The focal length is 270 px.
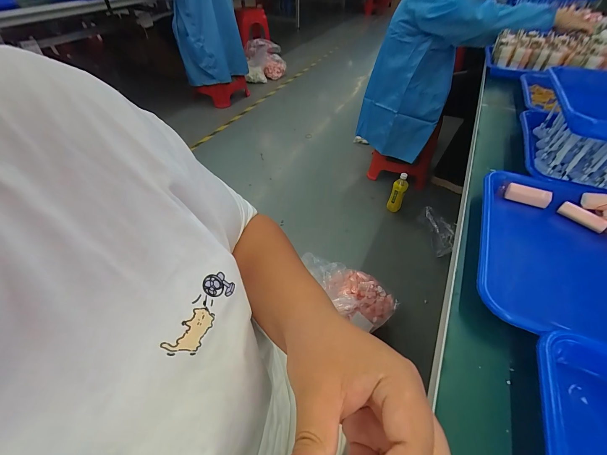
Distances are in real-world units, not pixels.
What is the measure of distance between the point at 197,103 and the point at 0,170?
246.6cm

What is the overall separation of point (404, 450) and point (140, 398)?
15.5cm

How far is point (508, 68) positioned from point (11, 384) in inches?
38.72

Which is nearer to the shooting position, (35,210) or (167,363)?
(35,210)

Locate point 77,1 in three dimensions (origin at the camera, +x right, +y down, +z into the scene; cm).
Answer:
(-113.2, -113.4, 136.9)

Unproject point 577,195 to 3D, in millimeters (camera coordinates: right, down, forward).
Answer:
(349, -40, 348)

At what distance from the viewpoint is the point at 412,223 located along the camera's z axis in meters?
1.444

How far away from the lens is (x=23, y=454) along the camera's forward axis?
0.431ft

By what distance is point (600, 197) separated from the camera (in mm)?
337

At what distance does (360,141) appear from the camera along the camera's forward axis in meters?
1.982

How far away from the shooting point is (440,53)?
101.3cm

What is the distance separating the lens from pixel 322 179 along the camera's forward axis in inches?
70.69

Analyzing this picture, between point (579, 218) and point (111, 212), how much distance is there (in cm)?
49.5

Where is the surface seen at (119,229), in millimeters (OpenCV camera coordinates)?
(-116, 1, 173)

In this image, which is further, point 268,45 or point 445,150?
point 268,45

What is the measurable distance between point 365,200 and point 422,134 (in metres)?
0.465

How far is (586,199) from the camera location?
1.123ft

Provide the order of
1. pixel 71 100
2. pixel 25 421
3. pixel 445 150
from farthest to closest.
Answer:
pixel 445 150 > pixel 71 100 > pixel 25 421

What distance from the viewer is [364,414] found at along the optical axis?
0.187 m

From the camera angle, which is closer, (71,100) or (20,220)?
(20,220)

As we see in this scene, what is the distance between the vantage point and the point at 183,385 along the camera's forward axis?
0.185 meters

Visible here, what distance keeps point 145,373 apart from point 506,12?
4.070 ft

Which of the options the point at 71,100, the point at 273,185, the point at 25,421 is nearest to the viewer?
the point at 25,421
